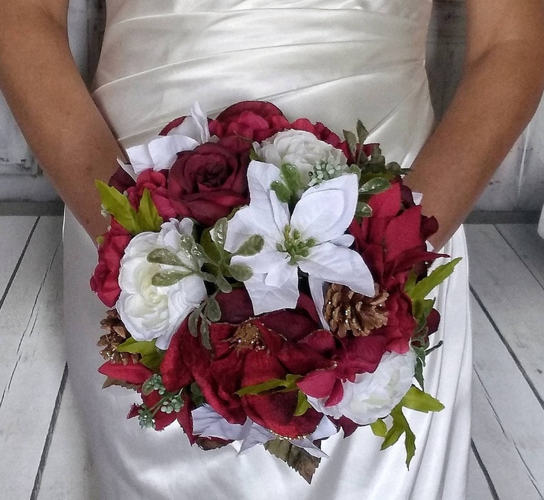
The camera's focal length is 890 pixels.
real distance the burgundy poinsettia flower near x=255, y=361 to the white lily-like bloom near x=297, y=239	9.9 cm
Distance (the white ranunculus flower near x=154, y=299, the wedding bouquet near x=266, y=285)	8.8 cm
viewer distance to the pine cone near x=354, y=311	65.7 cm
camera range to the spot at pixel x=188, y=321	67.8 cm
the burgundy poinsettia flower near x=255, y=361 observed depth	67.6 cm
estimated depth of the spot at pixel x=400, y=244	69.0 cm
viewer distance to the white lily-like bloom near x=297, y=239	66.1 cm
